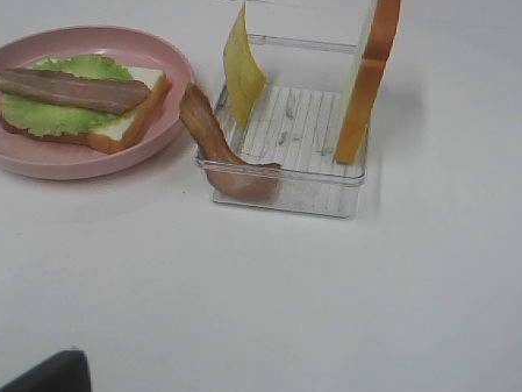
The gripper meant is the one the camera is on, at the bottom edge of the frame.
<question>Find the left/right offset of the white bread slice near (381,22) relative to the tips of the gripper. (Unit: cm) Round it. Number only. Count right as positive.</question>
<answer>+5</answer>
<question>If the hand keeps moving straight where it points, how far until the fingertips are level with the white bread slice near (381,22), in cm? Round it. Number only.</question>
<answer>35</answer>
<question>Along the gripper frame's vertical axis, how far is the white bread slice near (381,22) from where the gripper points, in cm? Round it. Number only. Count down as positive.</question>
<answer>-7</answer>
